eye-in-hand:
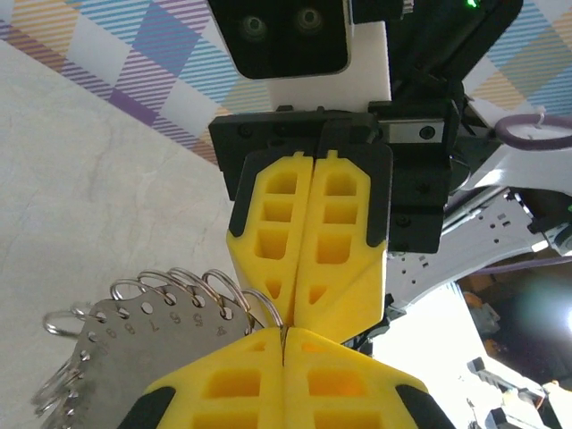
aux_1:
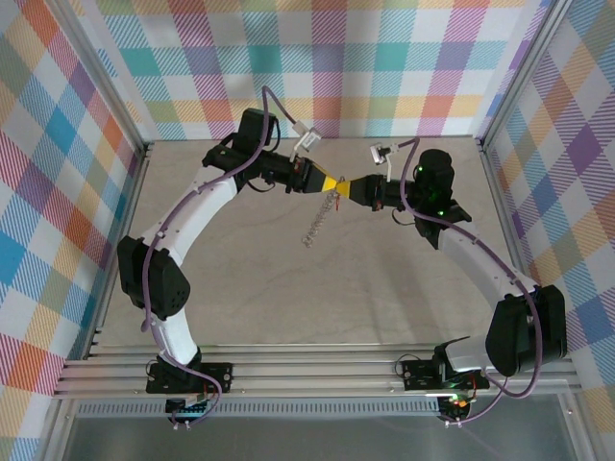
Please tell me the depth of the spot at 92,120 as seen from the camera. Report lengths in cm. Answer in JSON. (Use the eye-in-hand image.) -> {"result_cm": 54.5}
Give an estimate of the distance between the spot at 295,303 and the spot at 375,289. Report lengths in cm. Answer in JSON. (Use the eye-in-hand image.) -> {"result_cm": 2.5}
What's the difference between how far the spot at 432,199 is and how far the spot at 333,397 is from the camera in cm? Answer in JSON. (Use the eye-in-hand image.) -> {"result_cm": 9.1}
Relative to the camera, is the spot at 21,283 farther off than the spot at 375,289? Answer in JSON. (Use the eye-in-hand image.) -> {"result": true}
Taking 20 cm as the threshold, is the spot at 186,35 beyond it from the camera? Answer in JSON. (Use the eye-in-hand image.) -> {"result": true}
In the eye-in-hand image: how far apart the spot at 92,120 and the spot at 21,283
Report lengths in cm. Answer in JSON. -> {"result_cm": 29.3}
